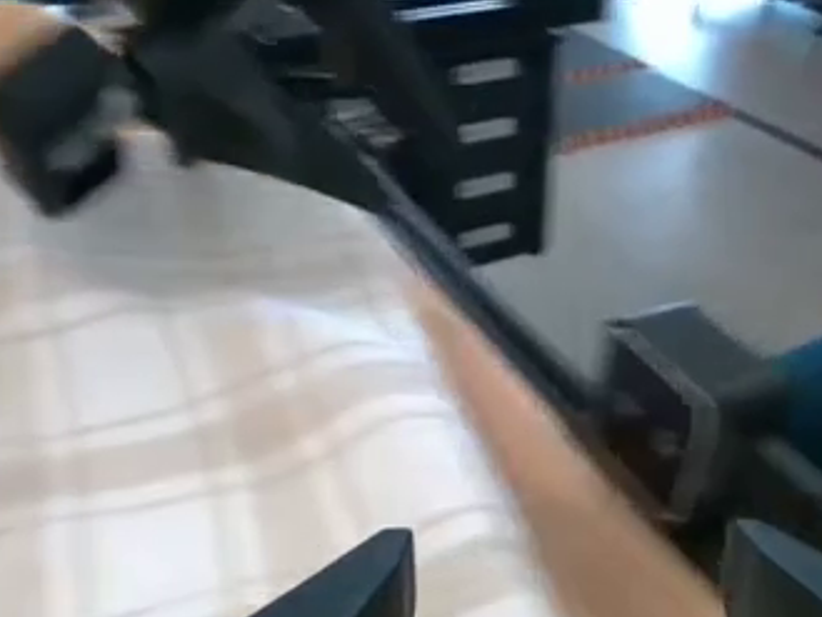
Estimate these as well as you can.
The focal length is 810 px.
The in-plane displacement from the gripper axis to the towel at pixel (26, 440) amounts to 0.159 m to the left and 0.035 m down.
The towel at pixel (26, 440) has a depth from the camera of 0.249 m.
